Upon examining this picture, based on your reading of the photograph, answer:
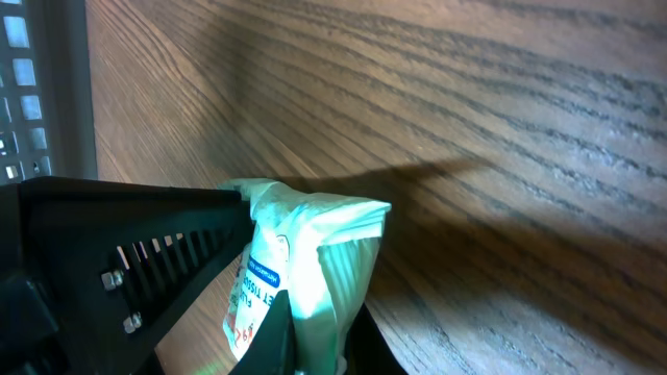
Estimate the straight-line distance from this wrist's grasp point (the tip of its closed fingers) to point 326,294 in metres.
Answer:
0.02

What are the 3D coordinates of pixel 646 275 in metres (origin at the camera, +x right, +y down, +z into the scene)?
(0.065, 0.019, 0.069)

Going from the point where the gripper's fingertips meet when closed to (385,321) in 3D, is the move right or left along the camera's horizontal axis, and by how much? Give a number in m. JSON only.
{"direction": "right", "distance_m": 0.020}

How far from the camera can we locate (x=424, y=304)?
10.9 centimetres

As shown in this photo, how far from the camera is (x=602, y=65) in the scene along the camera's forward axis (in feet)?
0.22

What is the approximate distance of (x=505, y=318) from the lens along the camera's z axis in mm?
92

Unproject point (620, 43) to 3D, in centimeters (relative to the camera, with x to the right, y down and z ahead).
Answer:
(5.7, -2.8, 6.6)

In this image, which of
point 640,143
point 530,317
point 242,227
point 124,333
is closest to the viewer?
point 640,143

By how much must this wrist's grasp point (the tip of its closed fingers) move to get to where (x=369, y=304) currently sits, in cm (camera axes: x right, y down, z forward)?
(1.5, 1.0, 3.2)

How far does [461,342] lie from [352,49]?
0.10 metres

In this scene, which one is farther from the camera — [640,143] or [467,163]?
[467,163]

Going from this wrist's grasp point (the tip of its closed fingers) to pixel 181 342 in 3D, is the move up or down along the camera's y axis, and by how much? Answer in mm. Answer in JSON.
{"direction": "down", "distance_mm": 105}

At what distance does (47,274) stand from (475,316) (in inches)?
4.68

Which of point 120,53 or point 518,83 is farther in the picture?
point 120,53

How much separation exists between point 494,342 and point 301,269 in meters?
0.06

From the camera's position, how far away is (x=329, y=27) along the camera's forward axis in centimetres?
11.5

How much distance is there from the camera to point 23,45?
29.6cm

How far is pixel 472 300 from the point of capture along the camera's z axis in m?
0.10

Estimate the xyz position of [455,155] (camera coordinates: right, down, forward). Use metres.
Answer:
(0.035, -0.008, 0.093)

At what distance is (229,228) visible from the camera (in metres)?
0.14

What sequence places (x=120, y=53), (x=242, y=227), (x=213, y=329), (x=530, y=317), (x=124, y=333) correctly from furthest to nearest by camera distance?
(x=120, y=53) → (x=213, y=329) → (x=242, y=227) → (x=124, y=333) → (x=530, y=317)

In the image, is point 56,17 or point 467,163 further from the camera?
point 56,17

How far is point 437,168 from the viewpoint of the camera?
97mm

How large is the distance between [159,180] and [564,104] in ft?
0.85

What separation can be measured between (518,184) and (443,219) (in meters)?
0.02

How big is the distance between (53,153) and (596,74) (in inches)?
18.40

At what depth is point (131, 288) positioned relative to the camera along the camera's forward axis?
11.3 cm
